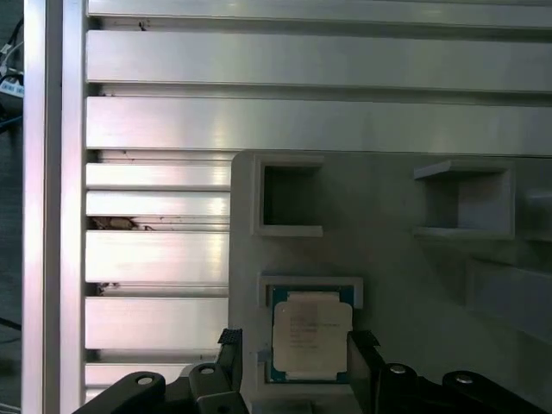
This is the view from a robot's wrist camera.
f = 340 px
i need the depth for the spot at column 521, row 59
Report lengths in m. approximately 0.208 meters
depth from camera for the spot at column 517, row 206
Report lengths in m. approximately 0.203 meters
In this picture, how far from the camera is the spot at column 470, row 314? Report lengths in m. approximately 0.203 meters
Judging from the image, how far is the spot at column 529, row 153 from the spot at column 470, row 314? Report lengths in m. approximately 0.105 meters
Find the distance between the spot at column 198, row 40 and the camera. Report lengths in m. approximately 0.203 meters
